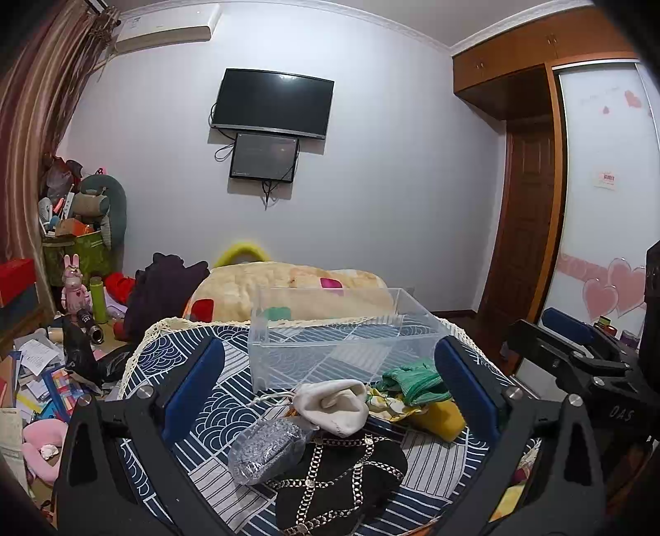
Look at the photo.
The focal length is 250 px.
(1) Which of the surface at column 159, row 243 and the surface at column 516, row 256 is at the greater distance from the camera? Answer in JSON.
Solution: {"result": "surface at column 516, row 256"}
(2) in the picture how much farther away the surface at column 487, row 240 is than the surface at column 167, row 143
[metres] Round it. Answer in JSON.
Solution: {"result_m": 0.9}
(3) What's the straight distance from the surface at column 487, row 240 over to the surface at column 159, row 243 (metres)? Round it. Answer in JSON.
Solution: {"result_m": 2.7}
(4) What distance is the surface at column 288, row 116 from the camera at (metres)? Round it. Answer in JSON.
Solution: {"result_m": 1.3}
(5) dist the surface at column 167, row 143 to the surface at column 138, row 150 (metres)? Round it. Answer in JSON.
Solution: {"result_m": 0.2}
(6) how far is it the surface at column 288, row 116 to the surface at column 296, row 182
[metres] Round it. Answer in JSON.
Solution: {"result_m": 0.4}
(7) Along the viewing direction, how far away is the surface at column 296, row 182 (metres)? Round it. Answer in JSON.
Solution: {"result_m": 1.5}
